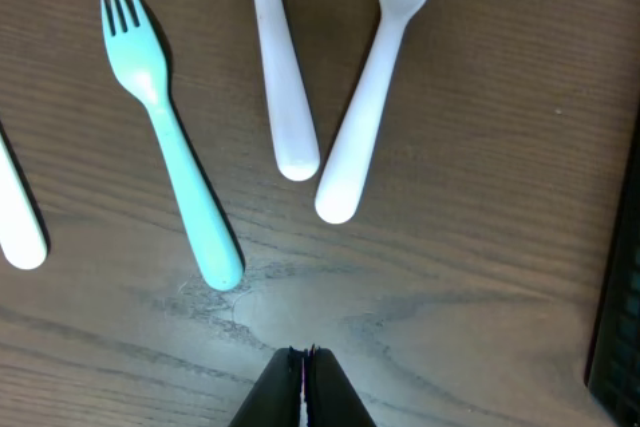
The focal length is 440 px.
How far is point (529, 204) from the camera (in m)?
0.231
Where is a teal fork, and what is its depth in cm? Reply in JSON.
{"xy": [135, 54], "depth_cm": 20.7}
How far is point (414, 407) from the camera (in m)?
0.252
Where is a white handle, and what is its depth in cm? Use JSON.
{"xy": [292, 130], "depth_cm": 21.6}
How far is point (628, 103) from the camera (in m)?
0.222
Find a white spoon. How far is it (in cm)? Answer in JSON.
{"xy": [350, 169], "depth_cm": 22.2}
